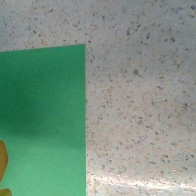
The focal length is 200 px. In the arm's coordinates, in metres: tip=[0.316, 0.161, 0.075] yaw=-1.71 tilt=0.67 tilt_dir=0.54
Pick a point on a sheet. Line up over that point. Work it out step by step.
Sheet: pixel (21, 114)
Spot straight below the gripper: (142, 124)
Error right in the picture ≈ -0.127 m
Error up in the picture ≈ 0.000 m
Picture right, in the arm's axes = (cos(yaw), sin(yaw)) = (cos(-1.71), sin(-1.71)) = (-0.139, -0.990)
Picture up, in the arm's axes = (-sin(yaw), cos(yaw)) = (0.990, -0.139)
Move = error right × picture right + error up × picture up = -0.127 × (-0.139, -0.990) + 0.000 × (0.990, -0.139) = (0.018, 0.126) m
New position = tip + move = (0.316, 0.161) + (0.018, 0.126) = (0.334, 0.287) m
Distance to move = √(0.018² + 0.126²) = 0.127 m
Lined up before the move (within 0.02 m)? 0.127 ≥ 0.02, so no
